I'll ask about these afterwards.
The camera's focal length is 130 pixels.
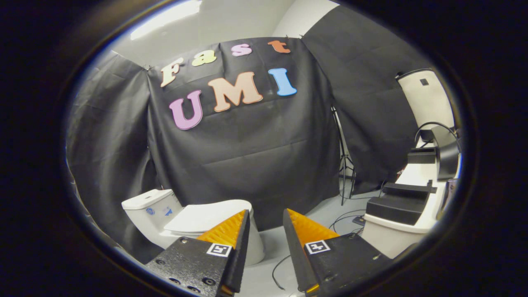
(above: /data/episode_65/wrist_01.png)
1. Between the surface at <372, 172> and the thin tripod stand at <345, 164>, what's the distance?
~24.5 cm
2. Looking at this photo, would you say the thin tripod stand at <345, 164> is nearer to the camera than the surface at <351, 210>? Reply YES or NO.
NO
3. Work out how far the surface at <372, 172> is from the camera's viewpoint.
~72.3 cm
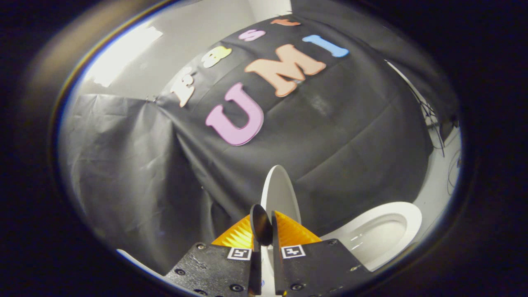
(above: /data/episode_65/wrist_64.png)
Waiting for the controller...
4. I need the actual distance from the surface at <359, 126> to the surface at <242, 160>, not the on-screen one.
~48.2 cm
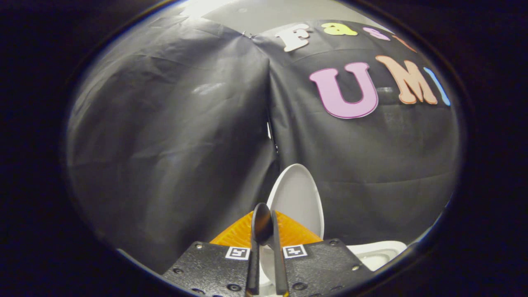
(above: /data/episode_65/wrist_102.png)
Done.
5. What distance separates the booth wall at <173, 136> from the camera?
~28.2 cm
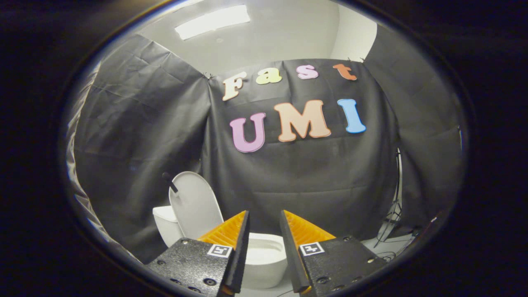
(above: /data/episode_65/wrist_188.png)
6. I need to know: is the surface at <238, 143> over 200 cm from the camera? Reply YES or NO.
NO
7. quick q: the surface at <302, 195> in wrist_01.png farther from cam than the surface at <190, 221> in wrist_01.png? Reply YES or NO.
YES
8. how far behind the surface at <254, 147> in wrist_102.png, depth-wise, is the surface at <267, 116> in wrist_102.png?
~9.6 cm
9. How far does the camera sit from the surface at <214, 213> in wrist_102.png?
~29.5 cm
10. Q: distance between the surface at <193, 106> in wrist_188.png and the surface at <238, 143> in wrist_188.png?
~64.3 cm
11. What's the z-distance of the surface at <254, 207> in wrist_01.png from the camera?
~76.5 cm
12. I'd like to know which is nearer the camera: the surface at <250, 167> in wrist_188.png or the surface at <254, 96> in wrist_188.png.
the surface at <250, 167> in wrist_188.png
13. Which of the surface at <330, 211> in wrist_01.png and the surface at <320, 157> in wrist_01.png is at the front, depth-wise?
the surface at <330, 211> in wrist_01.png
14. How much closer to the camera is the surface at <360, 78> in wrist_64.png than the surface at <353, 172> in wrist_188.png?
24.5 cm
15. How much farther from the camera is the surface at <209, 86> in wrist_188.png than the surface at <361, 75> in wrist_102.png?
77.8 cm
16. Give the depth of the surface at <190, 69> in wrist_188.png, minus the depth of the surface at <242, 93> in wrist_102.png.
48.4 cm
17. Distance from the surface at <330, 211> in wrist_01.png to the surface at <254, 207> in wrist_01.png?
~47.6 cm
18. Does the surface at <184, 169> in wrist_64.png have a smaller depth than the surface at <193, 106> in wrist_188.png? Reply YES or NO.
YES
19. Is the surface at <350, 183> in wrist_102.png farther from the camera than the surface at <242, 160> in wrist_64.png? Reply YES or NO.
NO
